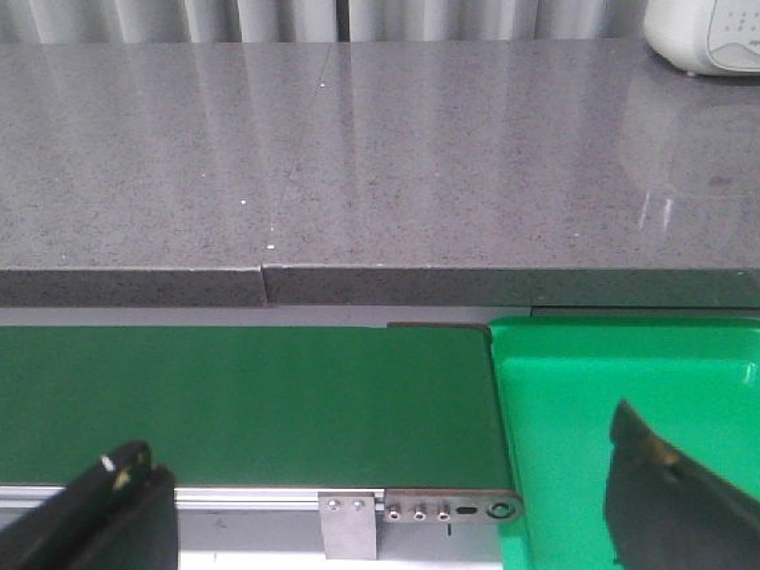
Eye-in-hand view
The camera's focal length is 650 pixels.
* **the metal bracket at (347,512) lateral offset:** 19 mm to the left
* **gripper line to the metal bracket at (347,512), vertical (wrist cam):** 184 mm down
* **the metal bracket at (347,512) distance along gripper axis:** 226 mm
